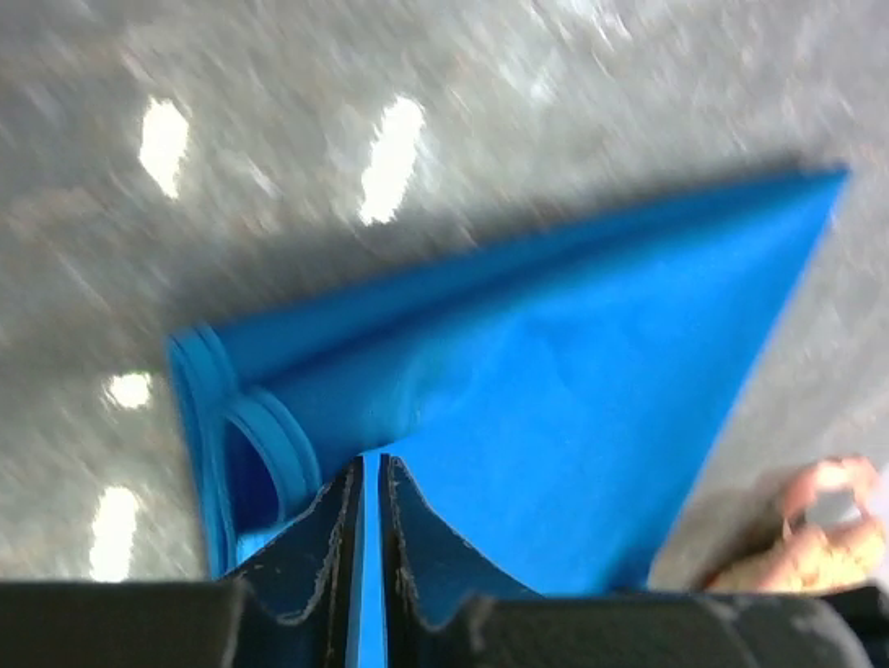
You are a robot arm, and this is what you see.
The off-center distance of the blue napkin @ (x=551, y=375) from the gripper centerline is 6.1 centimeters to the right.
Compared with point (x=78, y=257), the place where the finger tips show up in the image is lower.
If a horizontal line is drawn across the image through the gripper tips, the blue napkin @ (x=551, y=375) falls above it.
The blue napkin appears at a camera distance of 21.8 centimeters.
